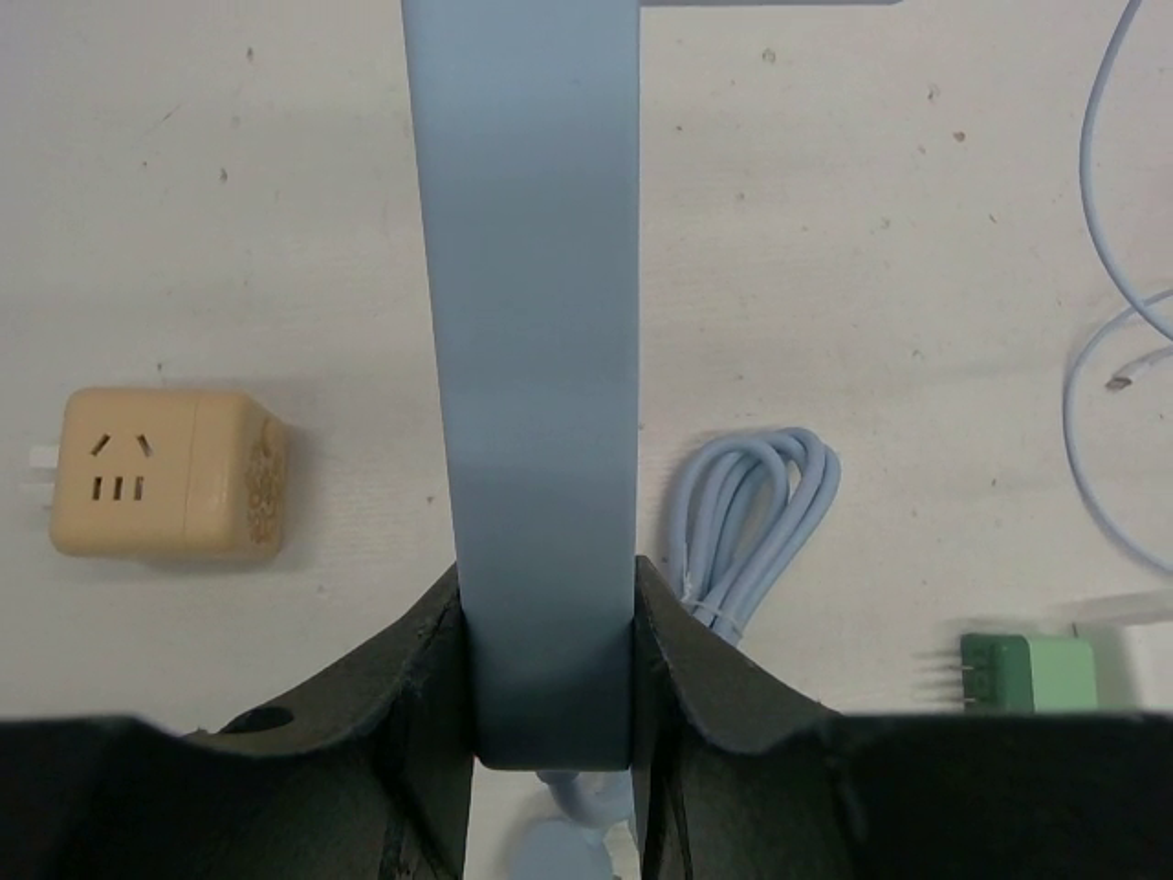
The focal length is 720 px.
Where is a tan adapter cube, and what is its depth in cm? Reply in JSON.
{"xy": [169, 475], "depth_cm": 23.1}
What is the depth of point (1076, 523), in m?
0.334
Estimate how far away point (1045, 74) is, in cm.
38.5
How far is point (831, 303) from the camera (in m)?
0.340
